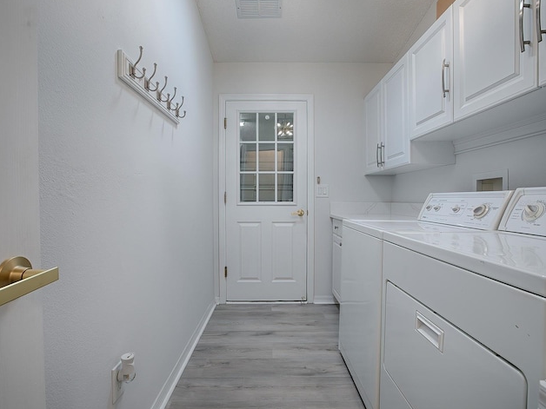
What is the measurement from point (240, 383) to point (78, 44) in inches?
66.5

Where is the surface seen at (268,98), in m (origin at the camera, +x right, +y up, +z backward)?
(-0.05, 1.08, -2.61)

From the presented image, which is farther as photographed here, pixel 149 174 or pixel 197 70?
pixel 197 70

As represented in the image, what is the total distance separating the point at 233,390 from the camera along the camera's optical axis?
4.68 feet

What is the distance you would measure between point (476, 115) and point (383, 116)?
1.01m

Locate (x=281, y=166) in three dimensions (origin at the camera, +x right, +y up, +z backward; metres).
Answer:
(0.08, 0.40, -2.67)

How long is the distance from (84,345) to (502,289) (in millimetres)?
1049

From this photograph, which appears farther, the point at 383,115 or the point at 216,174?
the point at 216,174

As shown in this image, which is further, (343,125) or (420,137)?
(343,125)

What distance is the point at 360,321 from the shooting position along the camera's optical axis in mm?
1371

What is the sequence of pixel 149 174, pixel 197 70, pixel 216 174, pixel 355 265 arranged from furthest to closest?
pixel 216 174 > pixel 197 70 > pixel 355 265 > pixel 149 174

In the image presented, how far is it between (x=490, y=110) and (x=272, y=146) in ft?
5.95

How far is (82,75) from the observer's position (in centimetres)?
73

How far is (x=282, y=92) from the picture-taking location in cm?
262

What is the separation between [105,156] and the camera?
32.9 inches

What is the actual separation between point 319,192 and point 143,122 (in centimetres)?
187

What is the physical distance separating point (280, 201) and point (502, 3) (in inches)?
78.5

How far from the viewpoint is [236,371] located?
1.58 metres

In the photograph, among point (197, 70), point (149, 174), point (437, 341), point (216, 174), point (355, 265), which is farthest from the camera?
point (216, 174)

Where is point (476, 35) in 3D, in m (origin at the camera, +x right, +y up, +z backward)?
(0.91, 0.76, -1.15)

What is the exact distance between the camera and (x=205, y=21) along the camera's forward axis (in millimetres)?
2099

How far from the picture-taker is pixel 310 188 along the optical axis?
2630 mm

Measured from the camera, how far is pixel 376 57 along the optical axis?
2.54m
